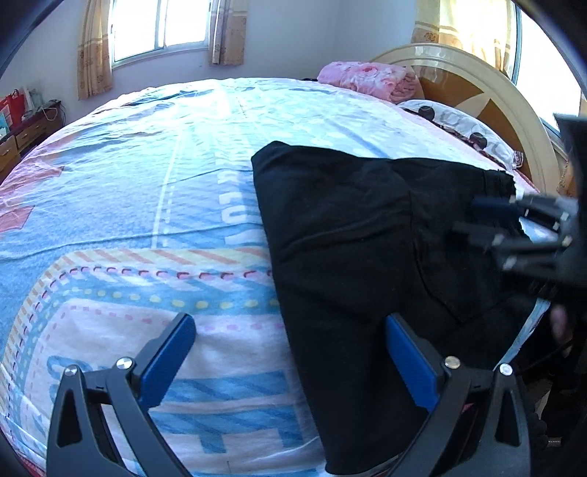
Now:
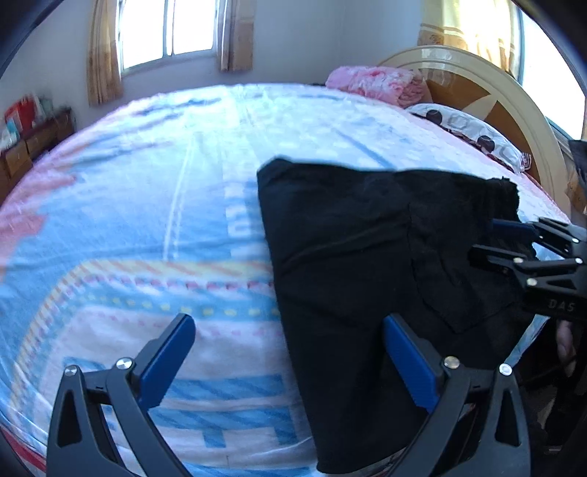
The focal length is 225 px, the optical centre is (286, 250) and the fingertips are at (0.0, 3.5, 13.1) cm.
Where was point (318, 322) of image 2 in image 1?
[323, 313]
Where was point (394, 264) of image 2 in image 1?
[397, 252]
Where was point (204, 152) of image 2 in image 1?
[196, 141]
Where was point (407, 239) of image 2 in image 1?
[410, 227]
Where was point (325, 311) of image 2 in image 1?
[330, 301]
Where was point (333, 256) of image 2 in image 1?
[335, 243]
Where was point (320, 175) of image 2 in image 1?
[317, 160]
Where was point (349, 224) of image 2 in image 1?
[350, 210]
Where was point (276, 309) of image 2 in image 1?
[275, 300]
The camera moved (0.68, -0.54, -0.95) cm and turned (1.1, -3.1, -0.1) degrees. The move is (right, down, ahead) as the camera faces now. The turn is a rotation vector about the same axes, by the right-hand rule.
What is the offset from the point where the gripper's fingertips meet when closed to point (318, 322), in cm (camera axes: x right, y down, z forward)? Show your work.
Same point in image 1: (323, 313)
Lens distortion: small
Without the rotation = (323, 313) rotated by (-1.1, 3.1, 0.1) degrees = (336, 318)
Shift in x = 336 - 318 = 18 px
Pixels from centre = 336 - 286 = 50 px
Depth = (focal length · move right - pixels from centre · move ahead) / shift = (225 · 0.68 - 50 · (-0.95)) / 18 = (153 - (-47.5)) / 18 = 200.5 / 18 = 11.1 cm
Right of the camera ≈ 1.7 cm
Down from the camera ≈ 3.7 cm
From the fingertips = (right, down, depth) - fingertips = (1.7, 3.7, 11.1) - (0.0, 3.5, 13.1) = (1.7, 0.2, -2.0) cm
Between the fingers? yes
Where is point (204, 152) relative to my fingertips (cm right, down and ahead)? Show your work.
Same point in image 1: (196, 141)
Lens distortion: too large to triangulate
Depth by eye ≈ 27.8 cm
Right of the camera ≈ -11.4 cm
Down from the camera ≈ -13.7 cm
From the fingertips = (right, down, depth) - fingertips = (-11.4, -13.7, 27.8) - (0.0, 3.5, 13.1) = (-11.4, -17.2, 14.7) cm
Between the fingers? no
